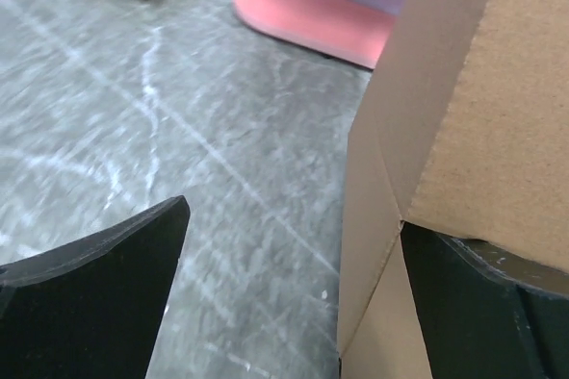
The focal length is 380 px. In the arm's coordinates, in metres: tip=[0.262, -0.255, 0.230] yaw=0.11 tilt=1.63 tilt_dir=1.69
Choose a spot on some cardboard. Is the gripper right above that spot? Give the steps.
Cardboard: at (482, 137)
Going straight down, the gripper lands at: (246, 362)
Gap right in the picture ≈ 0.043 m
Gap up in the picture ≈ -0.013 m (measured parallel to the ground, though from here the point appears above the landing spot)
Picture right, in the arm's axes = (cos(yaw), sin(yaw)) = (cos(0.11), sin(0.11)) = (0.994, 0.110)
Picture up, in the arm's axes = (-sin(yaw), cos(yaw)) = (-0.110, 0.994)
Move = gap right × picture right + gap up × picture up = 0.043 × (0.994, 0.110) + (-0.013) × (-0.110, 0.994) = (0.044, -0.008) m
Target = tip + move = (0.262, -0.255) + (0.044, -0.008) = (0.306, -0.263) m
Distance to move = √(0.044² + (-0.008)²) = 0.045 m
Lined up (within 0.02 m)? 0.045 ≥ 0.02, so no
